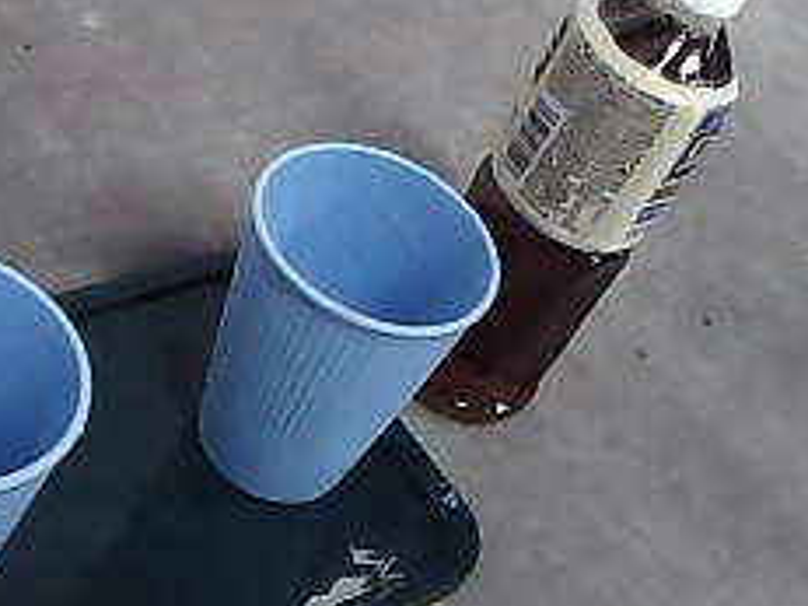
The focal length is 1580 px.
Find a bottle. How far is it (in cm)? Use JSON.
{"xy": [631, 99], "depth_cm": 49.9}
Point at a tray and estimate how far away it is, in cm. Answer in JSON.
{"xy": [155, 593], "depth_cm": 50.5}
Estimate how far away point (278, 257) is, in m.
0.47
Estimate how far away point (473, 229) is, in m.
0.52
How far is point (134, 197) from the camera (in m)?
0.64
